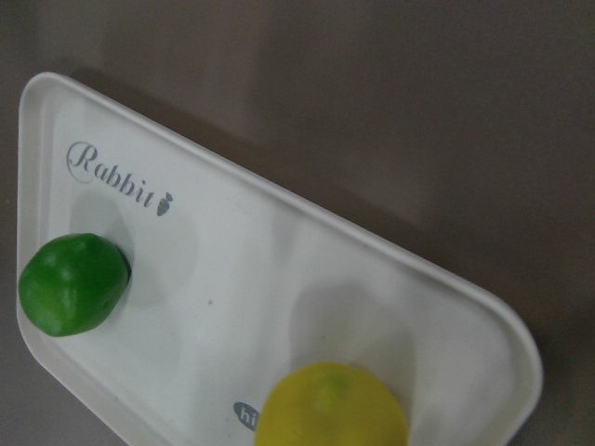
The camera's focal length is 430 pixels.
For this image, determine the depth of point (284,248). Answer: About 20.6 centimetres.
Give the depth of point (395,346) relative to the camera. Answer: About 19.0 centimetres.
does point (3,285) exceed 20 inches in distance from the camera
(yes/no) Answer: No.
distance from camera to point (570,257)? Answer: About 15.0 centimetres.
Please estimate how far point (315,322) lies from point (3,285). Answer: About 28.9 centimetres.
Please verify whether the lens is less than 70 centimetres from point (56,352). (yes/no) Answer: Yes.
